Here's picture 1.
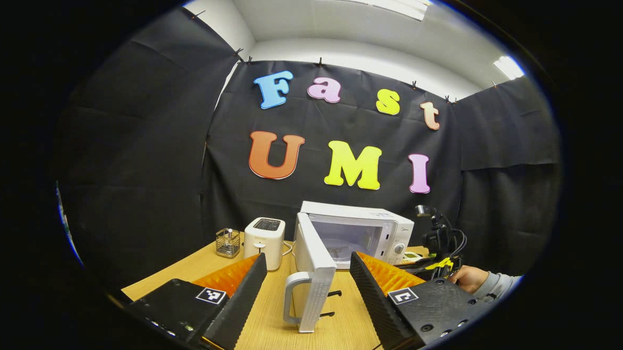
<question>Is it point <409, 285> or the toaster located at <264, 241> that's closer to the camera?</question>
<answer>point <409, 285></answer>
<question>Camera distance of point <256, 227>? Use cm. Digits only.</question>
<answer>48.8</answer>
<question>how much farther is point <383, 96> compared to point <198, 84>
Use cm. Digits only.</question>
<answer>35.9</answer>
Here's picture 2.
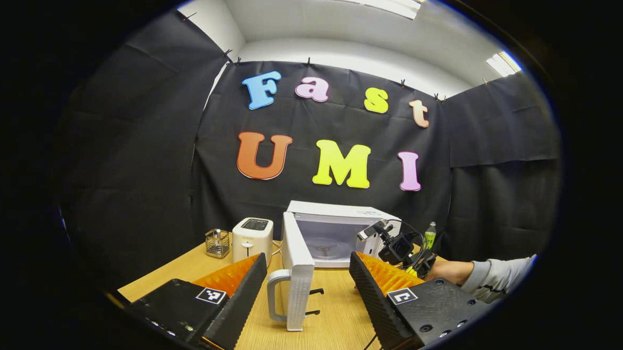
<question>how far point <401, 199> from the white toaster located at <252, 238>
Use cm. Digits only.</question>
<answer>88.0</answer>
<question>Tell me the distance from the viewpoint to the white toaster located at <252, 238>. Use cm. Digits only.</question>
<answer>43.8</answer>
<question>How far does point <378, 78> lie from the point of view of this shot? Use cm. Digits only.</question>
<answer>104.6</answer>
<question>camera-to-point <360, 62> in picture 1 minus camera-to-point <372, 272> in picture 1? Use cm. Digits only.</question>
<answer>93.6</answer>
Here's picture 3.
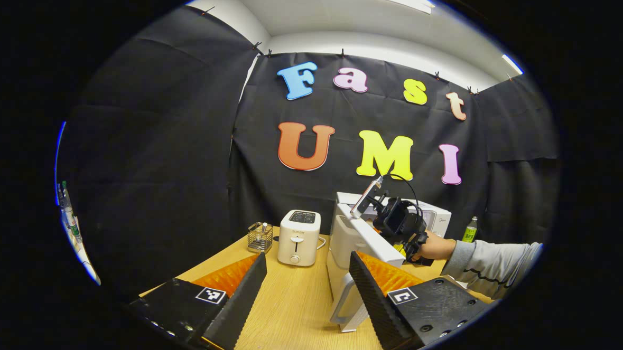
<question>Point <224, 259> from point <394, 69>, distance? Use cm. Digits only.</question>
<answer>150.7</answer>
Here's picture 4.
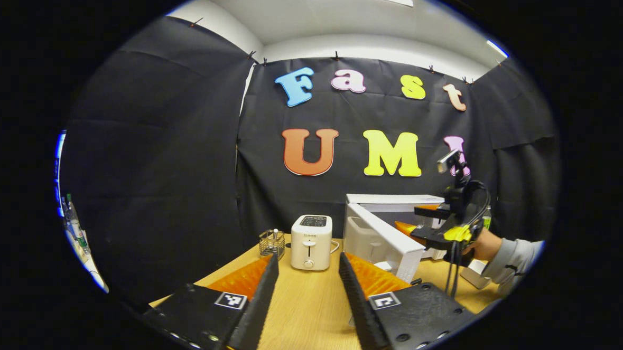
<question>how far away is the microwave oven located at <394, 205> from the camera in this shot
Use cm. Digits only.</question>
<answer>42.1</answer>
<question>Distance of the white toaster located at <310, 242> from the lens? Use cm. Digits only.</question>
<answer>41.0</answer>
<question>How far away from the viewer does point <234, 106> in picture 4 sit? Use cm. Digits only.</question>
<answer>80.9</answer>
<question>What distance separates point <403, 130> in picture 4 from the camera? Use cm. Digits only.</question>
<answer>83.8</answer>
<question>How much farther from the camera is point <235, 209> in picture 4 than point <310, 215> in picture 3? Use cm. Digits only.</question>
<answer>24.8</answer>
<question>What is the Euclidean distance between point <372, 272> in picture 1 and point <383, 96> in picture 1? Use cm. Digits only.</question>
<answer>122.9</answer>
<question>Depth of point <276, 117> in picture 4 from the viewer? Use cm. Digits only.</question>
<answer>91.1</answer>
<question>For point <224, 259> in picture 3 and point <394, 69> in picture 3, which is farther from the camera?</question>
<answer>point <394, 69> in picture 3</answer>
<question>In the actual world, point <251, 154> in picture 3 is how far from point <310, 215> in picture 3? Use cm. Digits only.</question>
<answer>50.9</answer>
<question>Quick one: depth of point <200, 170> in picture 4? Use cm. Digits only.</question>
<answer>65.2</answer>
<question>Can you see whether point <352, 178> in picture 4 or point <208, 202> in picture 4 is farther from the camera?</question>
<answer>point <352, 178> in picture 4</answer>
